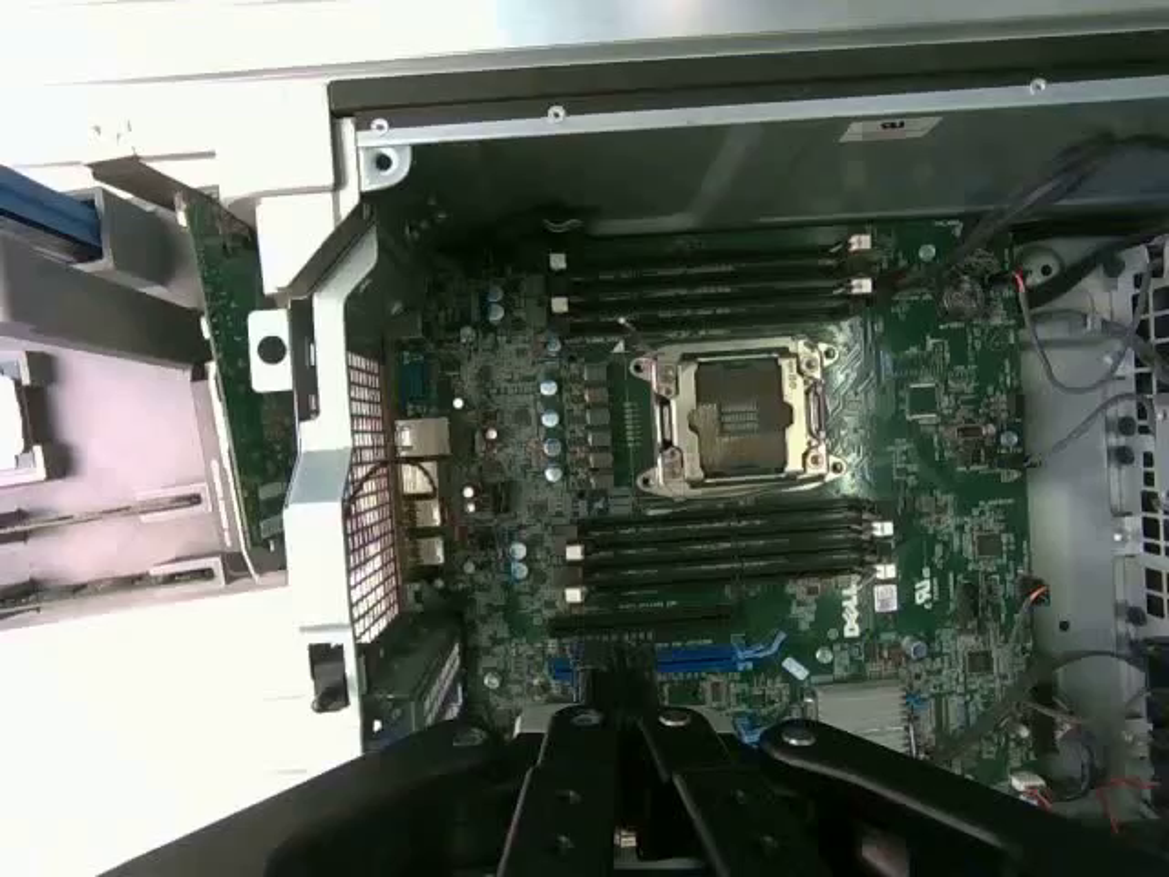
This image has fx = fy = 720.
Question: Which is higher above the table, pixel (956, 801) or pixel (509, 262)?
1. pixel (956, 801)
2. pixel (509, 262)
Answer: 1

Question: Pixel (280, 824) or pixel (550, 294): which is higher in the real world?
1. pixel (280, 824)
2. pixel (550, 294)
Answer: 1

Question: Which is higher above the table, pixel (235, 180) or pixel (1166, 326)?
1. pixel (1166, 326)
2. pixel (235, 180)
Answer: 2

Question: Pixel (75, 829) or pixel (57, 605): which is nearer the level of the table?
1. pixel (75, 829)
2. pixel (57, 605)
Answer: 1

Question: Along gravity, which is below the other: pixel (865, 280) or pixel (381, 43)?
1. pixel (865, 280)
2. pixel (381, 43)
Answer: 2

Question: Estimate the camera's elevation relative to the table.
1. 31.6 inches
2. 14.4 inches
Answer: 2

